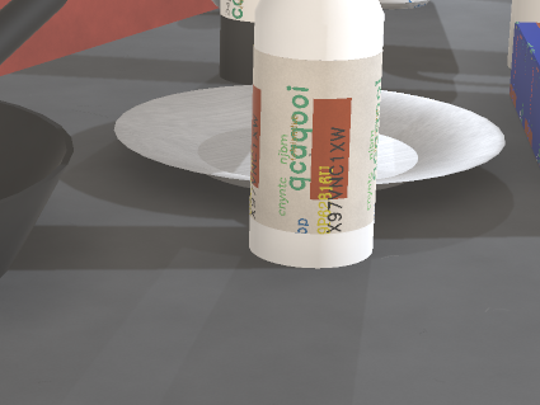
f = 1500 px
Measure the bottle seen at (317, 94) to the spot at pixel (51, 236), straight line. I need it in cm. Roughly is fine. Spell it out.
Fourteen centimetres
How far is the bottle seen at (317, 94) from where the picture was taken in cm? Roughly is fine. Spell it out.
Sixty centimetres
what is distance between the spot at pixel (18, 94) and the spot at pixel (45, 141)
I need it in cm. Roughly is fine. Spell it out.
Twenty-five centimetres
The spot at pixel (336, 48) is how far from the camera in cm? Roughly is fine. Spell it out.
Sixty centimetres
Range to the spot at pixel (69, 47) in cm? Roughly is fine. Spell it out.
One hundred sixty-one centimetres
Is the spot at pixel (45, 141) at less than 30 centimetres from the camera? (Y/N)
N
